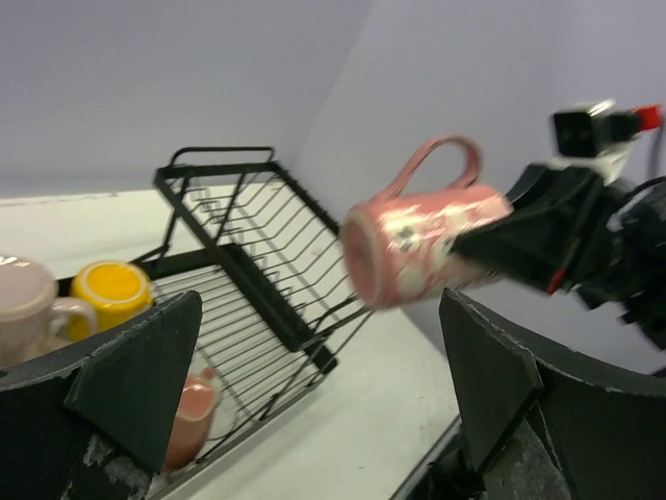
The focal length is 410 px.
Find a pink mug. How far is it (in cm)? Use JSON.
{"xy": [396, 236], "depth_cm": 27.5}
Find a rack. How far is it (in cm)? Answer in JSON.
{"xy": [276, 330], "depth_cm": 38.7}
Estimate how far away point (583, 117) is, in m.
0.31
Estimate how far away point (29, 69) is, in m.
0.56
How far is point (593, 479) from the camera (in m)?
0.07
